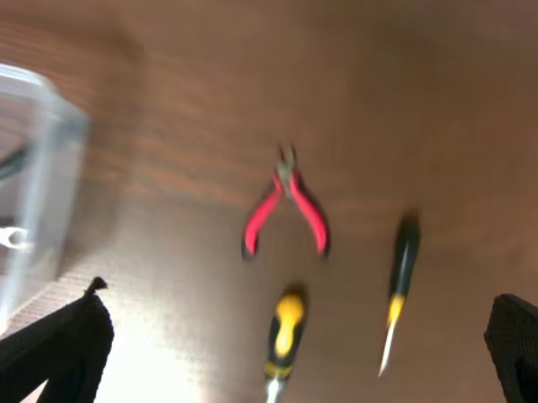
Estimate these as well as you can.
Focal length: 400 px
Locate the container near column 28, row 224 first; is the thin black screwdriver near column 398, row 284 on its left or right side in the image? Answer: Right.
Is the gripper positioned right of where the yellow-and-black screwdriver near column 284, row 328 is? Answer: Yes.
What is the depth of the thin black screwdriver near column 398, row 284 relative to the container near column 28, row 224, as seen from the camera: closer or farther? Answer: Farther.
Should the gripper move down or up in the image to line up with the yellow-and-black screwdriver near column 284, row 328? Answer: Down.
